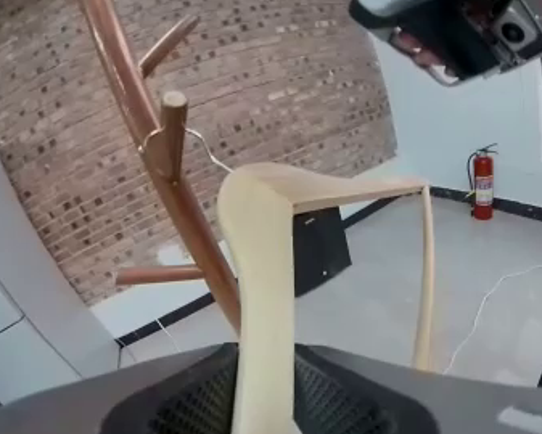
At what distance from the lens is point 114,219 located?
4.058 feet

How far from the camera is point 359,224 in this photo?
1.832 meters

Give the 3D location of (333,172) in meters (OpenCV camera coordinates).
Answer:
(0.462, -0.327, 1.751)

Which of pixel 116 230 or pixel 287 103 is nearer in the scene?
pixel 116 230

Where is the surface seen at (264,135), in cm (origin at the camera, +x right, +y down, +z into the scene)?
(-3.9, -51.3, 149.0)

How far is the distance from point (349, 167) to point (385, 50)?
97.2 centimetres

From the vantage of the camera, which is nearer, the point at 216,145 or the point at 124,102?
the point at 124,102

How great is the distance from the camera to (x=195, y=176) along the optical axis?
138.2 cm

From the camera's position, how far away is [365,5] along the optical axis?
0.387 feet

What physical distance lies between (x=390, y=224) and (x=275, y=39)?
149.1 cm

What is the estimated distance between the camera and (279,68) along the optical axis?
1.421m

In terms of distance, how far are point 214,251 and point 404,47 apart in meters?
0.256

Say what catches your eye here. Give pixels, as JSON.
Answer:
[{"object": "wire hook", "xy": [209, 153]}]

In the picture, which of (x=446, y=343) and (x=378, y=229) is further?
(x=378, y=229)

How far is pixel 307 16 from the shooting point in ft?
4.601

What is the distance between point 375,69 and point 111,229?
2.195 m

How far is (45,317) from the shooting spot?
78.5 cm

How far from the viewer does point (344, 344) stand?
98.1 cm
